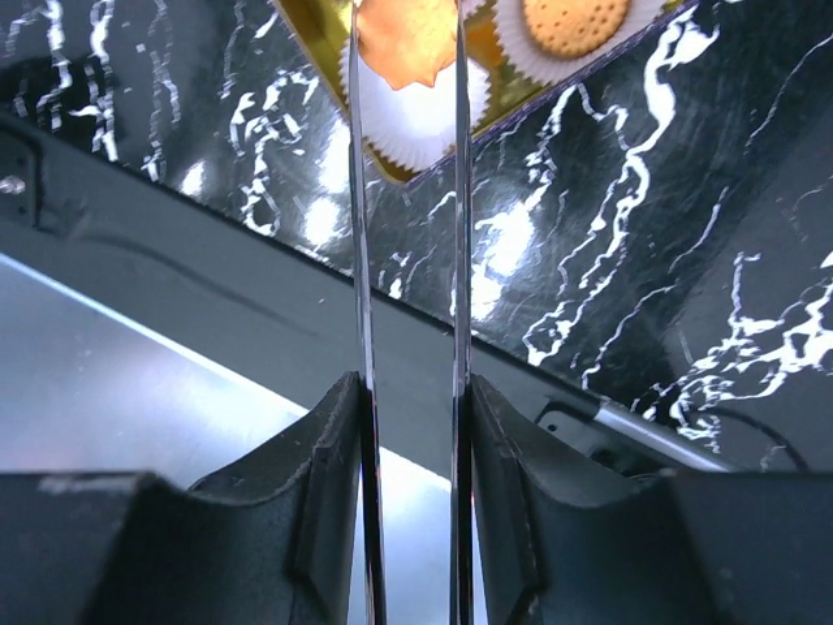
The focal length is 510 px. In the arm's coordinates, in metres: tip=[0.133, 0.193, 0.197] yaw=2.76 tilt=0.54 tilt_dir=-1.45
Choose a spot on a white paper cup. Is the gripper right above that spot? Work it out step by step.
White paper cup: at (411, 124)
Going straight down, the gripper lands at: (503, 234)
Gap right in the image: about -0.049 m
Gap up in the image: about 0.065 m
Image right, in the arm's axes = (cos(yaw), sin(yaw)) = (cos(2.76), sin(2.76)) = (-0.928, 0.372)
Image up, in the arm's axes = (-sin(yaw), cos(yaw)) = (-0.372, -0.928)
Move = gap right * image right + gap up * image up = -0.049 * (-0.928, 0.372) + 0.065 * (-0.372, -0.928) = (0.021, -0.079) m
Goal = tip + move = (0.133, 0.193) + (0.021, -0.079) = (0.154, 0.114) m
Distance to move = sqrt(0.021^2 + (-0.079)^2) = 0.082 m
Lined up (within 0.02 m)? 0.082 >= 0.02, so no
